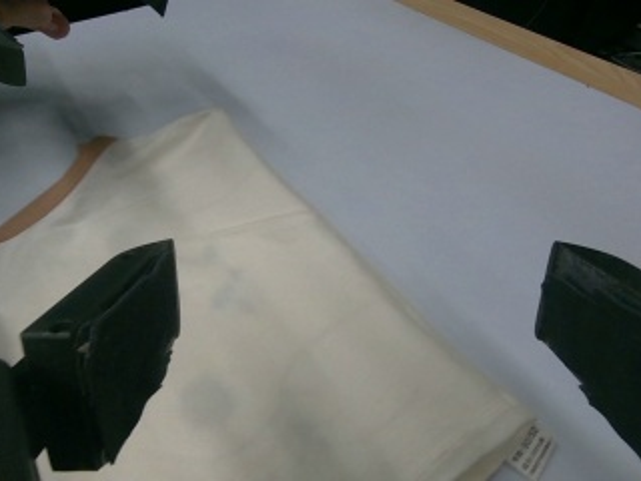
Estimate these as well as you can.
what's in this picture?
a cream-colored piece of fabric with a tan strap or trim and a small white tag lies on a pale bluish surface, with dark gripper jaws on either side.
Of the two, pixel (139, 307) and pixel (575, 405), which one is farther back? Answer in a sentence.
Ranking pixel (139, 307) and pixel (575, 405) by depth, the farther comes out as pixel (575, 405).
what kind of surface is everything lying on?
a pale bluish-grey flat surface
